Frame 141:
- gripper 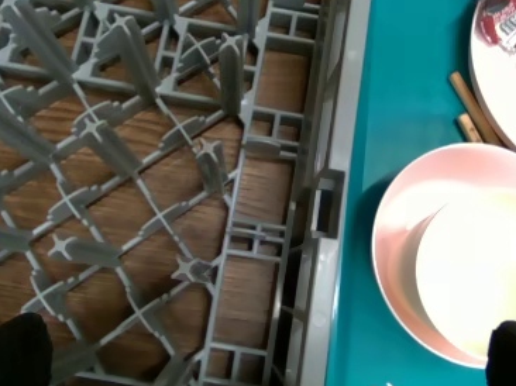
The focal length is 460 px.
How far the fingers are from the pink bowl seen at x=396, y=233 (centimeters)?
16.8
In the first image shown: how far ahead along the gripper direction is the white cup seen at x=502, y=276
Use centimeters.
9.3
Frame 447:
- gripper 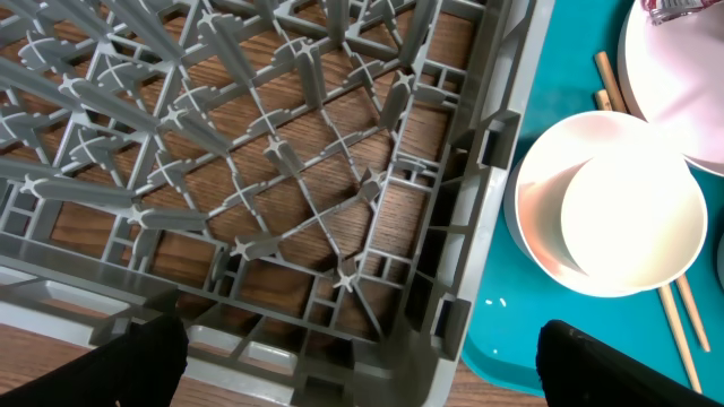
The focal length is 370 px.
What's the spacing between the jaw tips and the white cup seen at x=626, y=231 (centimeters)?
17.4
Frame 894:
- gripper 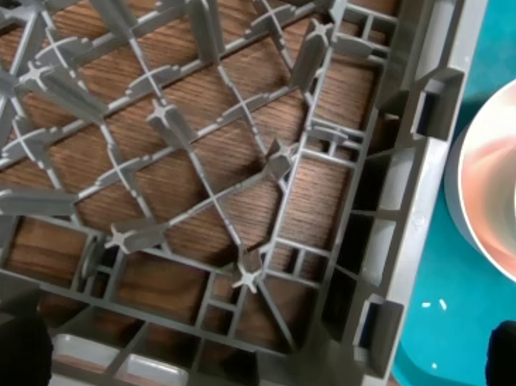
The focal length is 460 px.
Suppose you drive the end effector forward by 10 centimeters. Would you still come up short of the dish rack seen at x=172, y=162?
Yes
